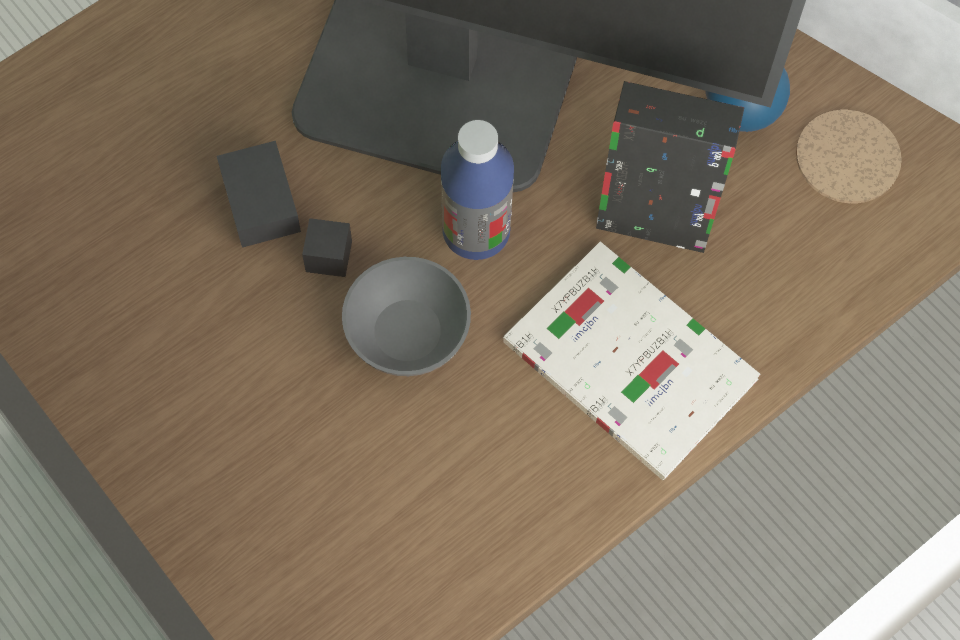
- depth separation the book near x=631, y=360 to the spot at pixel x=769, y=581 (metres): 0.61
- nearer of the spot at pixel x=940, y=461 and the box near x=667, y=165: box near x=667, y=165
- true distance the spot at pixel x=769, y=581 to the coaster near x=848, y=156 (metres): 0.69
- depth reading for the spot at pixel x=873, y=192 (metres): 1.41
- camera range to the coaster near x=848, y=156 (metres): 1.42
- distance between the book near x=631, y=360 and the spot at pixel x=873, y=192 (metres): 0.26
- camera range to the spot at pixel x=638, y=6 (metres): 1.25
